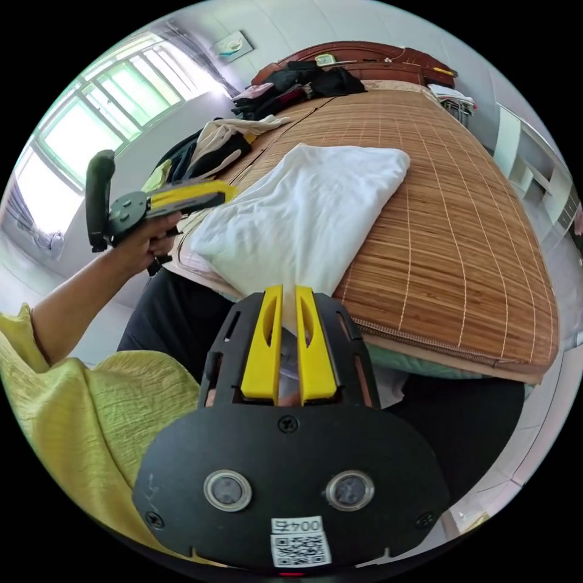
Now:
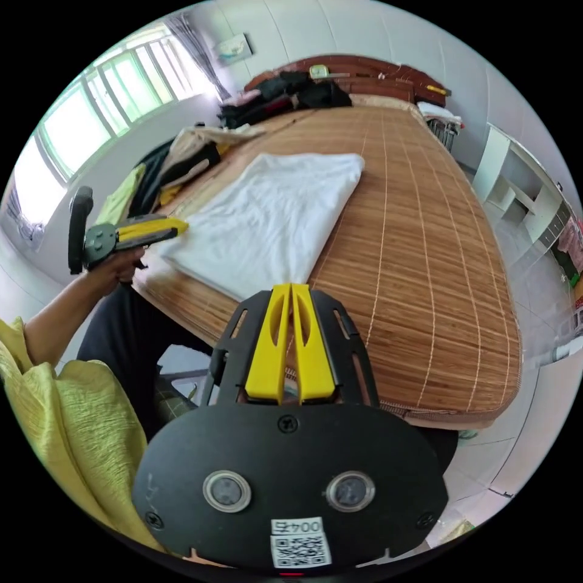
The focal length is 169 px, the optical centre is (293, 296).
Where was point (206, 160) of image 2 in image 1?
[238, 150]
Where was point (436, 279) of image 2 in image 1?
[494, 249]
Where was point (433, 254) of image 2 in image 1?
[487, 229]
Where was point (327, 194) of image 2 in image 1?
[385, 173]
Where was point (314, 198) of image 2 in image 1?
[375, 176]
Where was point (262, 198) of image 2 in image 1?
[322, 177]
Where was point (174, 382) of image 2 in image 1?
hidden
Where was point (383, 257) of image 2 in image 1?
[452, 230]
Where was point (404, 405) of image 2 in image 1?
[493, 355]
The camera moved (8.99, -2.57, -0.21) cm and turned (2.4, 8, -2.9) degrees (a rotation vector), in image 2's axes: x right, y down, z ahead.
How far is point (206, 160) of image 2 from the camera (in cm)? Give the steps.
Match in image 1: (238, 150)
Lens distortion: too large to triangulate
Depth by eye ≈ 51.1 cm
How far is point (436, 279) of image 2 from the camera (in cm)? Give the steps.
Match in image 1: (494, 249)
Lens distortion: too large to triangulate
Depth by eye ≈ 17.6 cm
